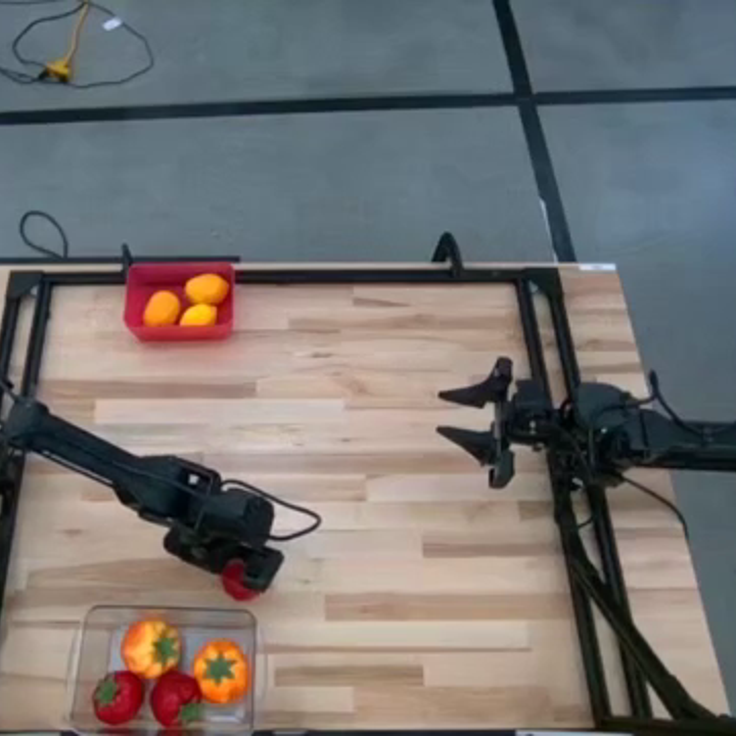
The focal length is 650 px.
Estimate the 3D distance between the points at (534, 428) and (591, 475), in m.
0.171
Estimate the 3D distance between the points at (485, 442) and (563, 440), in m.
0.106
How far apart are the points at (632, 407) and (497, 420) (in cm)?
16.7
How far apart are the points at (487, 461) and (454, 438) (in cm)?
5.1
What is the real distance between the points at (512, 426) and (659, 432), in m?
0.194
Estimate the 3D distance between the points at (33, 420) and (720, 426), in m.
0.863
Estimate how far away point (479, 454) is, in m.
0.884
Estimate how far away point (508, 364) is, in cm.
90.9
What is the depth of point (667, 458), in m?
0.908
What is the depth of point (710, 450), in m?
0.859
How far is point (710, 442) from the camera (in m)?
0.853
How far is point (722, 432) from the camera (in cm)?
85.8
